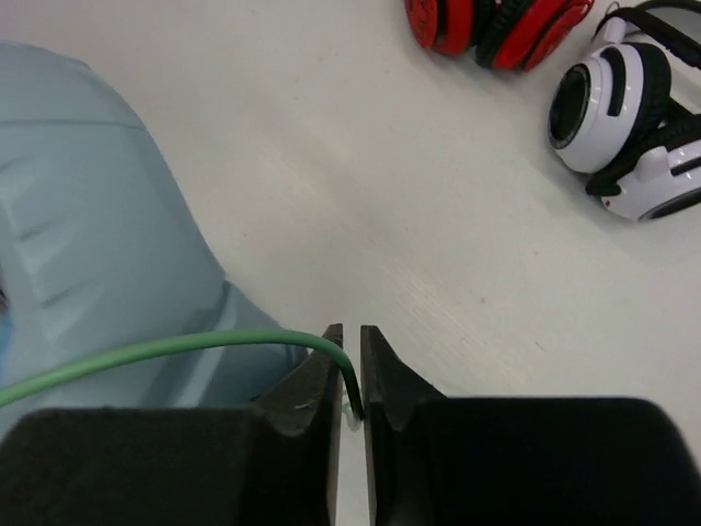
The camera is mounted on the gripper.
Prompt: Were the headphones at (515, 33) swapped with the padded ear cup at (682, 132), would the headphones move toward the right side of the frame?
[1] yes [2] no
Response: 1

Prompt: If the padded ear cup were pushed directly away from the centre of the photo, which way would it move in the image, right or left?
[1] left [2] right
Response: 2

Prompt: After mirroring the image top-to-bottom, on which side of the gripper, left or right, would the headphones sit?
[1] left [2] right
Response: 2

